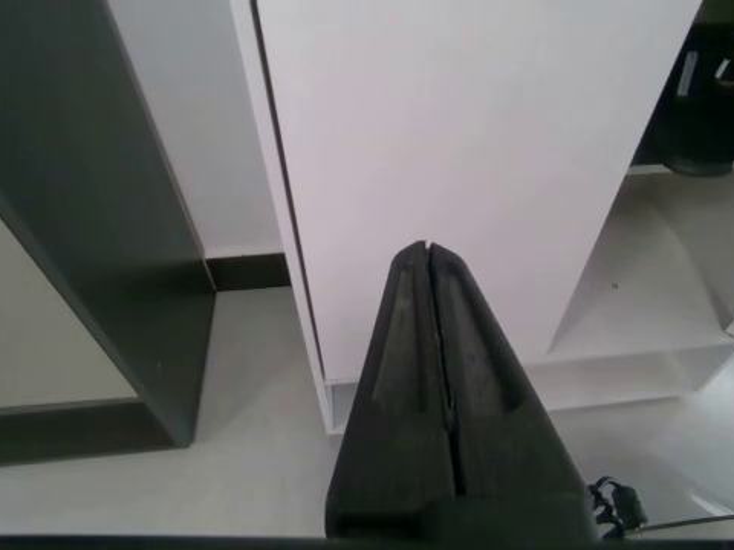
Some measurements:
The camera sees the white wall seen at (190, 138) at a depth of 0.63 m.
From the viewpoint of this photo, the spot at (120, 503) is 0.60 m away.
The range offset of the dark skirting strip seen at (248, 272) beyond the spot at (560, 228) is 0.39 m.
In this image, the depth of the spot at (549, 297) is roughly 0.47 m.
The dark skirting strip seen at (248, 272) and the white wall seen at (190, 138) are 0.24 m apart.
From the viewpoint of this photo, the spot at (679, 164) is 0.44 m away.
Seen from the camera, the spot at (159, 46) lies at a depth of 0.54 m.
